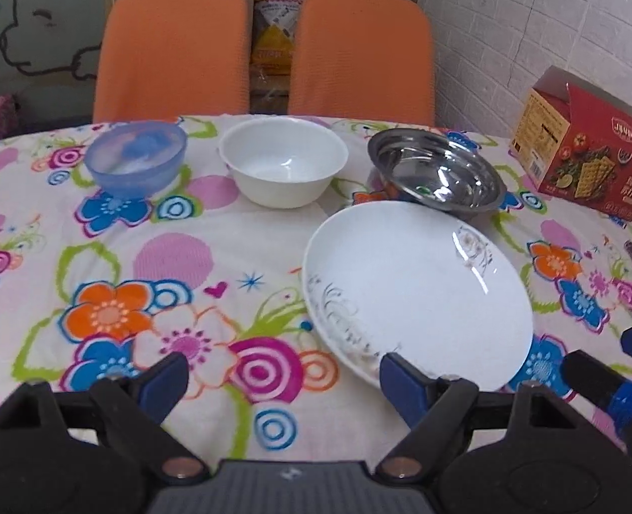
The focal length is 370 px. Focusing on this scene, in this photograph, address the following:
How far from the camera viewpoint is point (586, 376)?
13.2cm

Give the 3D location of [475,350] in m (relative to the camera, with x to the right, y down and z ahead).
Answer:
(0.119, 0.068, 0.254)

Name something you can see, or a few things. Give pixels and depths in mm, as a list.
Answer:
- white bowl (283, 167): 376 mm
- patterned white plate (418, 290): 294 mm
- steel bowl (435, 173): 382 mm
- blue plastic bowl (136, 157): 347 mm
- flowered tabletop (31, 245): 265 mm

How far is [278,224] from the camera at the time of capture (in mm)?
323

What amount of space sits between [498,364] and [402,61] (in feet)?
2.743

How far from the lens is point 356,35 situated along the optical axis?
0.788m

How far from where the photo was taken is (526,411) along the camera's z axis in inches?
2.94

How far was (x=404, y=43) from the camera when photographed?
2.676 feet

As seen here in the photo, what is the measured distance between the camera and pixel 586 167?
405 mm

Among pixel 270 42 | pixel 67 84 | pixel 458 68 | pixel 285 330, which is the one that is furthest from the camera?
pixel 67 84

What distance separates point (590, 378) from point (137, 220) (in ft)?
1.124

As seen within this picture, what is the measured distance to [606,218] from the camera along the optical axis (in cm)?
44.3

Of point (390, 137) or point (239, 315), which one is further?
point (390, 137)

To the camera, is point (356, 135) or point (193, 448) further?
point (356, 135)

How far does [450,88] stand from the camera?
102.0cm

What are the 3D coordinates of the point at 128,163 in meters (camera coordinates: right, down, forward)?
(-0.192, -0.098, 0.342)

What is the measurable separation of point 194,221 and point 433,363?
0.224 metres

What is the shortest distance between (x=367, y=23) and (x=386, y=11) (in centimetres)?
6.7
